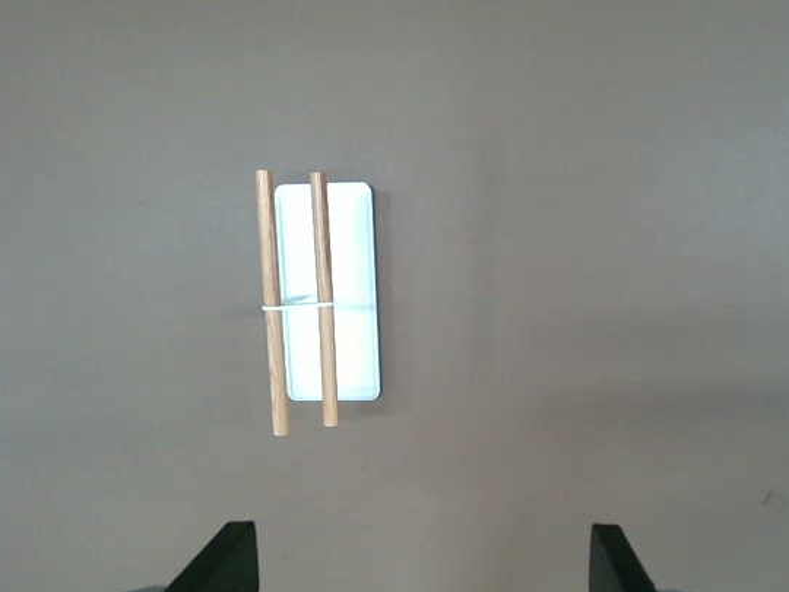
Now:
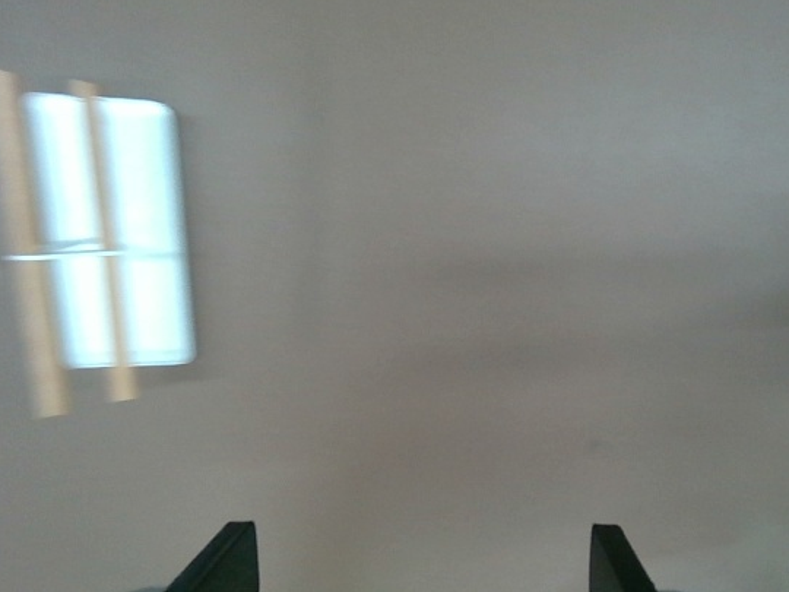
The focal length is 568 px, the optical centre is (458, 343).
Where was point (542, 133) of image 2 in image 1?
[704, 179]
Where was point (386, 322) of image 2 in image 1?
[551, 364]
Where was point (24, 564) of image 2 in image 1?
hidden
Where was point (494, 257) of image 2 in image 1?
[657, 301]
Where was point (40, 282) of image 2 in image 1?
[275, 328]
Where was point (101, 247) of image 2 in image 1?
[318, 300]
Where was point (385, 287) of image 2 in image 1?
[550, 331]
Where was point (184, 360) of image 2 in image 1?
[375, 396]
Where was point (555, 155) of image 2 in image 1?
[718, 199]
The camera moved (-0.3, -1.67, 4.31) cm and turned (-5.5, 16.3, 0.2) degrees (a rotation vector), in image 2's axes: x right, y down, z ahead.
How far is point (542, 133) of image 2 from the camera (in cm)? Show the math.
Match in image 1: (704, 179)
Lens distortion: small
Without the rotation = (704, 179) rotated by (5.5, -16.3, -0.2) degrees = (533, 132)
Parallax in x = 533 − 542 = -9 px, too small to triangulate
Estimated depth ≈ 59.5 cm
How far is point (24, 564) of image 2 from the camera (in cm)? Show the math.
Match in image 1: hidden, so can't triangulate
Estimated depth ≈ 56.7 cm
